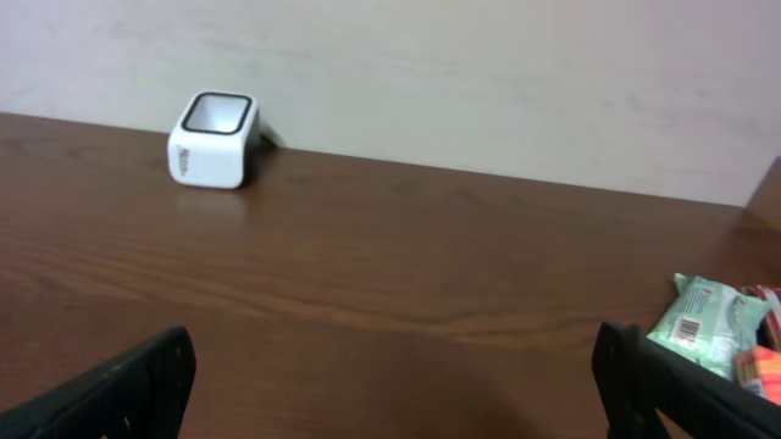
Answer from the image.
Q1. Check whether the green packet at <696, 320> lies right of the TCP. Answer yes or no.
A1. Yes

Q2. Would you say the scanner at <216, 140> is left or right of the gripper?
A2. Left

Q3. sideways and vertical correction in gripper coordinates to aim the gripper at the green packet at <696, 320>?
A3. Right: 0.263 m, then down: 0.148 m

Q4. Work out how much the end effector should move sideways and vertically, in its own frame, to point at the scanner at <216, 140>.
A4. Left: 0.195 m, then down: 0.035 m

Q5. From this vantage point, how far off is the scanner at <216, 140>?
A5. Around 0.446 m

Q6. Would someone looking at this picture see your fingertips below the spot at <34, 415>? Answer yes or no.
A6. No

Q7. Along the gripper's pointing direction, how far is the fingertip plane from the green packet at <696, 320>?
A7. Around 0.199 m

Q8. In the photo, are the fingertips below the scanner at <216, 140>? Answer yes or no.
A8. Yes

